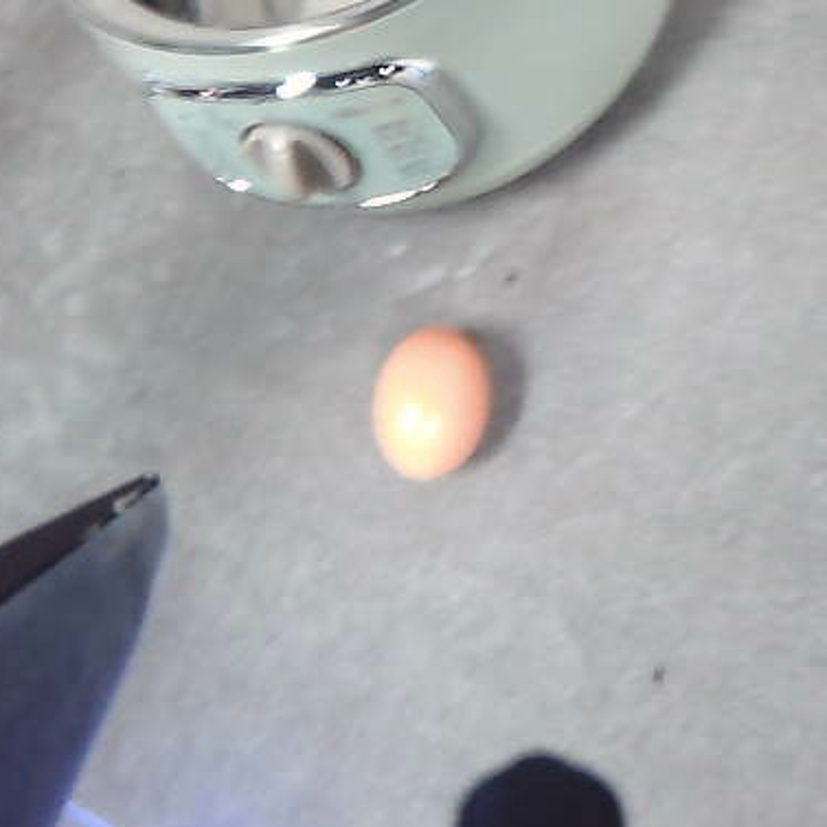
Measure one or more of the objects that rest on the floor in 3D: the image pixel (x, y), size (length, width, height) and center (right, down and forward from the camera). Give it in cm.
1. brown egg: [433, 393], [5.6, 4.0, 3.6], [1.1, -0.2, 38.3] cm

